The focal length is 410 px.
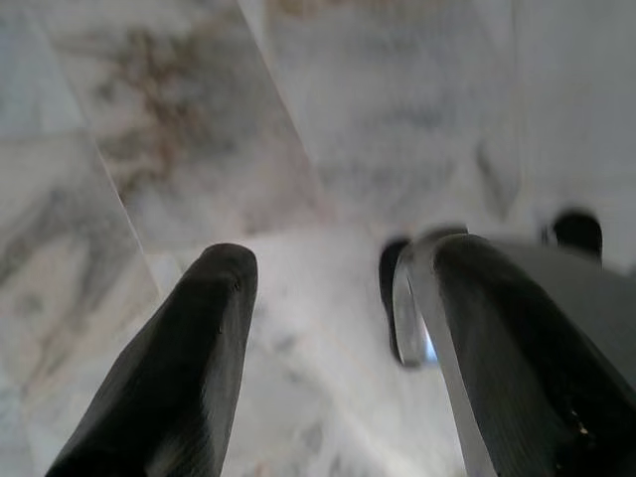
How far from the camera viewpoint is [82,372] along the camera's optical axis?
677 millimetres

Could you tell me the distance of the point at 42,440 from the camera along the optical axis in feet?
2.285

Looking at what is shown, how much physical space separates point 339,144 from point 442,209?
18.4cm

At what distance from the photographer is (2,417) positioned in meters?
0.701

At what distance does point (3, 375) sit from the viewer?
2.279 ft

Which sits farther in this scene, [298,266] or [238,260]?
[298,266]

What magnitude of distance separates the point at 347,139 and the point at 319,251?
0.177m

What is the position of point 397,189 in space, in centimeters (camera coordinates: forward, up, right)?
(61.0, 7.6, 11.4)

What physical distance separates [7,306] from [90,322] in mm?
155

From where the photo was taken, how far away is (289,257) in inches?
24.82

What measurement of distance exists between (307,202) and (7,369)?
0.597 metres

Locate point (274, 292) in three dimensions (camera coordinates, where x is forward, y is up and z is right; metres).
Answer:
(0.636, -0.084, -0.074)

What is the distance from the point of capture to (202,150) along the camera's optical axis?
24.98 inches

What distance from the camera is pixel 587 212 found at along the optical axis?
580 mm

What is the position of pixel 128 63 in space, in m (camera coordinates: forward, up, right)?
(0.639, 0.283, -0.309)

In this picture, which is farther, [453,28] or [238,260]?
[453,28]

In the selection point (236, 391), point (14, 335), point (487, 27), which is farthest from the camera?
point (14, 335)

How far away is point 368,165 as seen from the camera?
2.007ft

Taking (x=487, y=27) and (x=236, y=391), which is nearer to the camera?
(x=236, y=391)

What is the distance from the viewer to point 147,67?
63.7 cm

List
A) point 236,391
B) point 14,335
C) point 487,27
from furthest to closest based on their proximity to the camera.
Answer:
point 14,335 > point 487,27 > point 236,391

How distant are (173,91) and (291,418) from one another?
55.4 centimetres

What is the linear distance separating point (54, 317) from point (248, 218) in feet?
1.244
